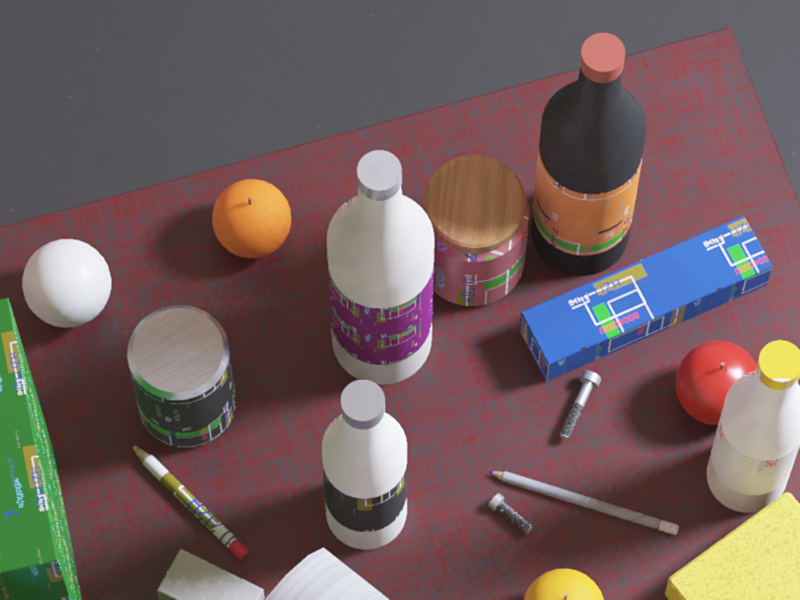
1. Would a 0.37ft slot accommodate the can located at (182, 376) widthwise? Write 1 for yes and 0 for no.
1
2. What's the camera's distance to the can located at (182, 376)? Report lengths in feet. Answer in a sentence.
That's 7.4ft.
